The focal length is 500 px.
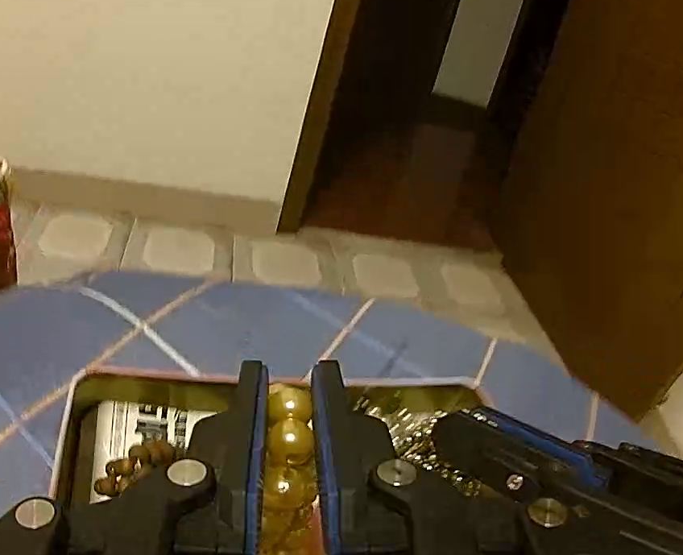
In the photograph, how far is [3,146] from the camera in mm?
1113

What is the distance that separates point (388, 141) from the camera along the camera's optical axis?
2.378 metres

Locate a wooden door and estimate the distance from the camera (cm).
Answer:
(682, 55), 93.4 cm

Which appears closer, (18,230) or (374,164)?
(18,230)

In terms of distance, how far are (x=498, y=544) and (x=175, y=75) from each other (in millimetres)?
1266

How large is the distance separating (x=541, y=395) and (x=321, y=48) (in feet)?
3.566

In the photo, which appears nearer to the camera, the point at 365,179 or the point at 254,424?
the point at 254,424

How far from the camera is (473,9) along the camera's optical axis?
262.4 centimetres

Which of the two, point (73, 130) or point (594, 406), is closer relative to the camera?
point (594, 406)

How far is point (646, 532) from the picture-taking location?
91 millimetres

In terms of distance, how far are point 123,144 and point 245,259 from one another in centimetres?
46.4

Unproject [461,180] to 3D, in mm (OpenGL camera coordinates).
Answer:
(565, 443, -2246)

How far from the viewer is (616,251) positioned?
46.79 inches

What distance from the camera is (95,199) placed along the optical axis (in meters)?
1.290

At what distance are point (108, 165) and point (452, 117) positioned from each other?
236.9 cm

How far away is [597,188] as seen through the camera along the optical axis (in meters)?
1.273

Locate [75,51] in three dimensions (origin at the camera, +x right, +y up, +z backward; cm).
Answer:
(-65.2, 56.0, -101.1)

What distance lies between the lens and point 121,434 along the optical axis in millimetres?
209
